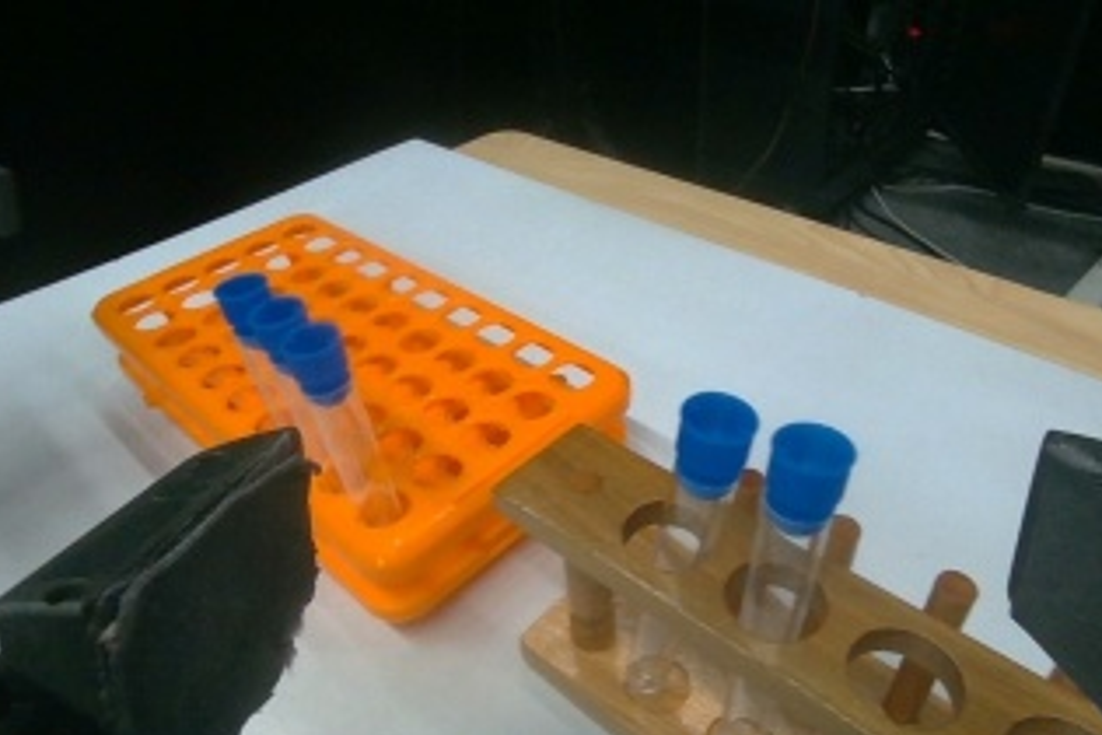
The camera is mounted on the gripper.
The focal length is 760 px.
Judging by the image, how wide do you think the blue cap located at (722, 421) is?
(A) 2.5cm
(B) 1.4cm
(B)
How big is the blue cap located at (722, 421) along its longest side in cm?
2.2cm
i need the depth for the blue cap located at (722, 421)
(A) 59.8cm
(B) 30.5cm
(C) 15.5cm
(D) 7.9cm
(C)
